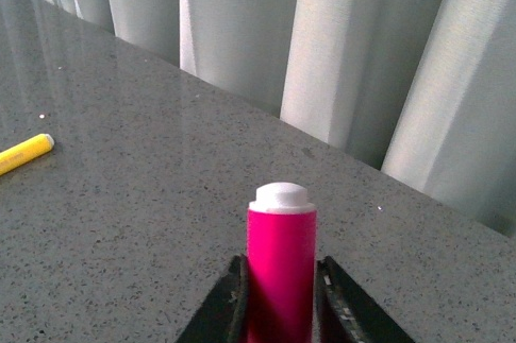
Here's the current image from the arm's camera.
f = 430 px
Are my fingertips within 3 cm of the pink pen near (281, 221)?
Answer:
yes
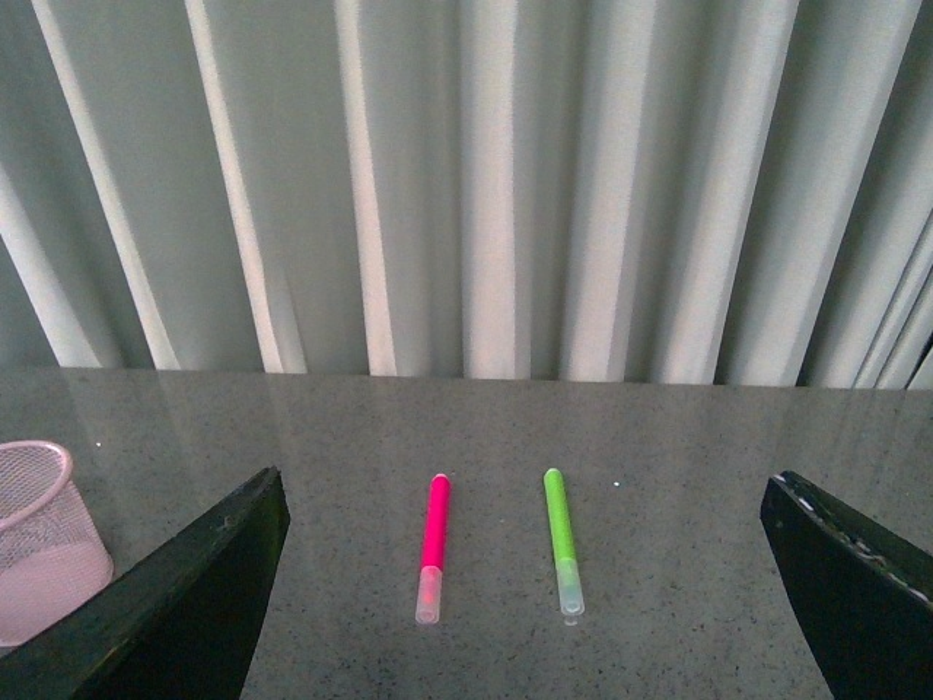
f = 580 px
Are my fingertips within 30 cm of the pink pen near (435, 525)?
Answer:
no
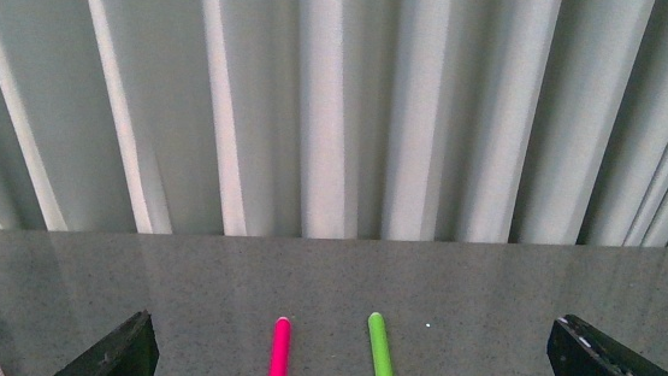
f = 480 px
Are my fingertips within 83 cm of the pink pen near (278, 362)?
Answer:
yes
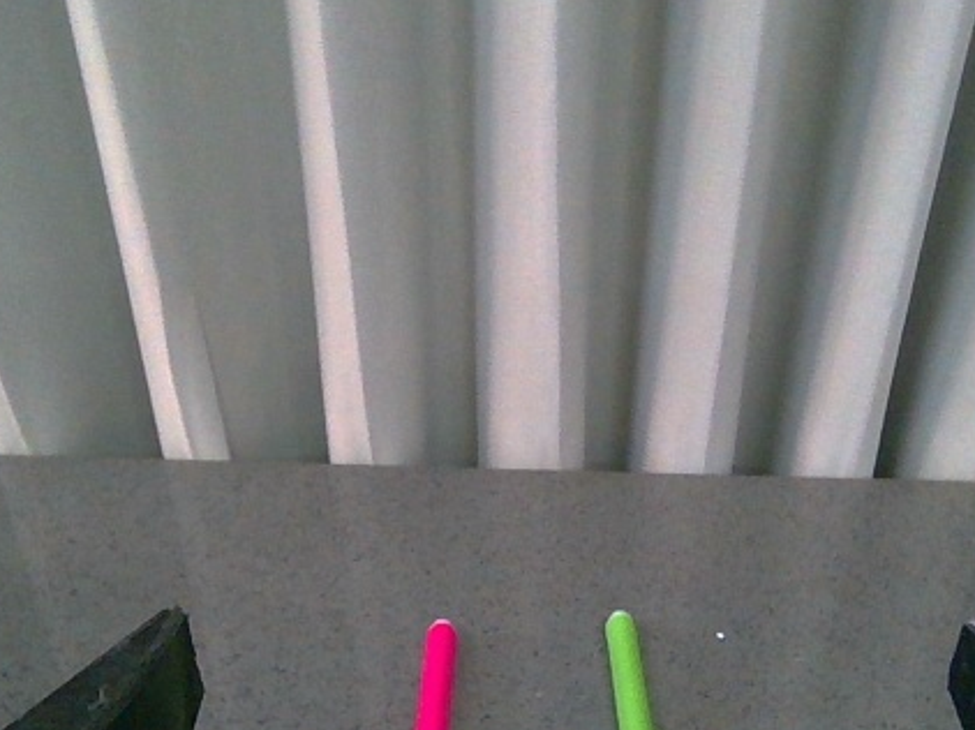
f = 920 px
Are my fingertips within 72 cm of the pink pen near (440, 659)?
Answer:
yes
